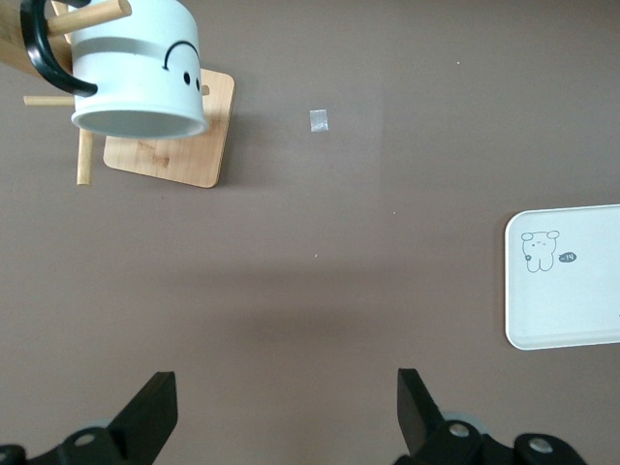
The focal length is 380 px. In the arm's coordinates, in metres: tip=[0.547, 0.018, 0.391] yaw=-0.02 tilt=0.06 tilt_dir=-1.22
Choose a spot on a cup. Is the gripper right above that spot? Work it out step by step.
Cup: pixel (134, 82)
Going straight down, the gripper lands at: (300, 240)
Gap right in the image ≈ -0.105 m
Gap up in the image ≈ 0.156 m
Image right, in the arm's axes = (cos(yaw), sin(yaw)) = (cos(-0.02), sin(-0.02)) = (1.000, -0.020)
Image up, in the arm's axes = (-sin(yaw), cos(yaw)) = (0.020, 1.000)
Move = gap right · image right + gap up · image up = -0.105 · (1.000, -0.020) + 0.156 · (0.020, 1.000) = (-0.102, 0.158) m
Goal = tip + move = (0.547, 0.018) + (-0.102, 0.158) = (0.445, 0.176) m
Length of the move = √((-0.102)² + 0.158²) = 0.188 m
Lined up (within 0.02 m)? 0.188 ≥ 0.02, so no
